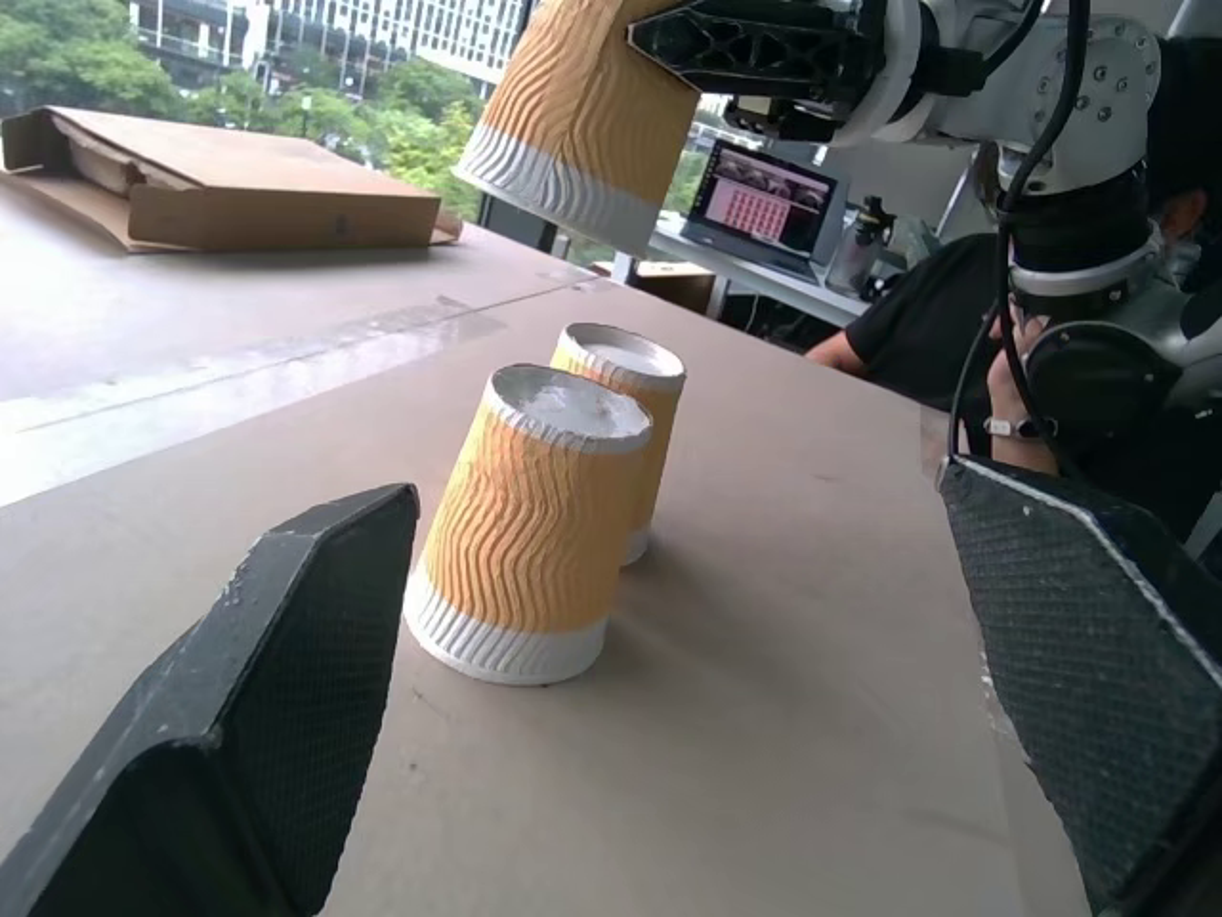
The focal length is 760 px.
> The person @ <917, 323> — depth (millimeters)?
1021 millimeters
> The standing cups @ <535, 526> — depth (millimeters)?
223 millimeters
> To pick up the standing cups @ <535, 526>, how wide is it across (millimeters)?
59 millimeters
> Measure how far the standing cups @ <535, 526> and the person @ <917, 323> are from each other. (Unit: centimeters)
93.2 centimeters
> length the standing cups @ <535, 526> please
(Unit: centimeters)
10.1 centimeters
